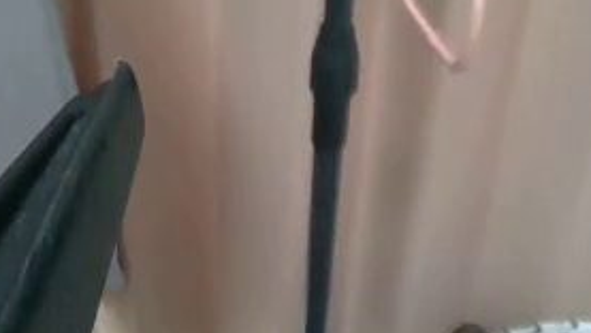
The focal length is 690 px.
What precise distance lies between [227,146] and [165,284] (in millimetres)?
269

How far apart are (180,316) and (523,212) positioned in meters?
0.540

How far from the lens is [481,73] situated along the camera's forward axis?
830 millimetres

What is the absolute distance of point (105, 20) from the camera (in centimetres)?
77.4

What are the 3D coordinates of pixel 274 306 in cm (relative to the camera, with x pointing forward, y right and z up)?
(111.3, -3.0, -21.7)

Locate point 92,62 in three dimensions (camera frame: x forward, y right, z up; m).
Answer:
(0.807, -0.228, 0.119)

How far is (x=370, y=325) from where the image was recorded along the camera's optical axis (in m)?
1.118

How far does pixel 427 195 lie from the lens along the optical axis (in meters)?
0.952

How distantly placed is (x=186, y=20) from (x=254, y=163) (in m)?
0.222

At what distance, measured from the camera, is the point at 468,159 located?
912 millimetres

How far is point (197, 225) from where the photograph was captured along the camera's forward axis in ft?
3.228

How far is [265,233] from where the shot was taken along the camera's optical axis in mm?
1011

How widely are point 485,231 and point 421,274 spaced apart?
11.9cm

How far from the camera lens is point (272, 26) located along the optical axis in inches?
31.60

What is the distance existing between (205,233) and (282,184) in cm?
13.5

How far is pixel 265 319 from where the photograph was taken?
1129 millimetres

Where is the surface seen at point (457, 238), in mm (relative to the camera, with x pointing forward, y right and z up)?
(1004, 237, -103)

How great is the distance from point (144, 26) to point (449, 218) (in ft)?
1.608
